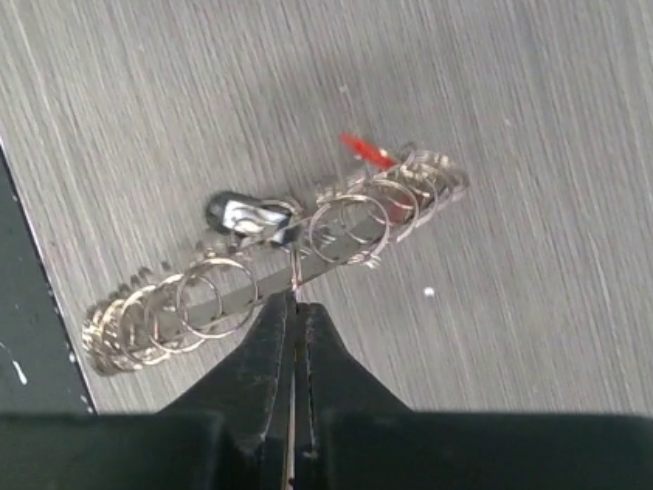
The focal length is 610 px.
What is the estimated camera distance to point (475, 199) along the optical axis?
1.034ft

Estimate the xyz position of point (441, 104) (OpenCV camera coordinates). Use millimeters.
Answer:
(58, -71, 306)

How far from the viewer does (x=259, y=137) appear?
304 millimetres

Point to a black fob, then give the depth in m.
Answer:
[248, 213], 0.309 m

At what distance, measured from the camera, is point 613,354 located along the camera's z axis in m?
0.33

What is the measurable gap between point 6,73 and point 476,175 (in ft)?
0.79

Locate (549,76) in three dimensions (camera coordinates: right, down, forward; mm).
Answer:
(112, -85, 307)

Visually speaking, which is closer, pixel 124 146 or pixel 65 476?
pixel 65 476

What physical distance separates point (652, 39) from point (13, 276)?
0.35 m

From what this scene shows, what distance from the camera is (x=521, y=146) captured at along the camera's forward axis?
31.2 cm

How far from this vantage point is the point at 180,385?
12.72 inches

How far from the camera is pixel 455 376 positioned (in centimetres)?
33.1

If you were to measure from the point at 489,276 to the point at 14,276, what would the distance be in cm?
24.7

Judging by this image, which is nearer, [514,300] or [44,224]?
[44,224]

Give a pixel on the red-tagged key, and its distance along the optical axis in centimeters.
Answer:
[366, 151], 30.4 centimeters

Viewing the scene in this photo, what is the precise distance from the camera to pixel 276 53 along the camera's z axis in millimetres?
298

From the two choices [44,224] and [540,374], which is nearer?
[44,224]

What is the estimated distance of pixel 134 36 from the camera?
0.29 m

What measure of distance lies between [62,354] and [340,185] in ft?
0.56
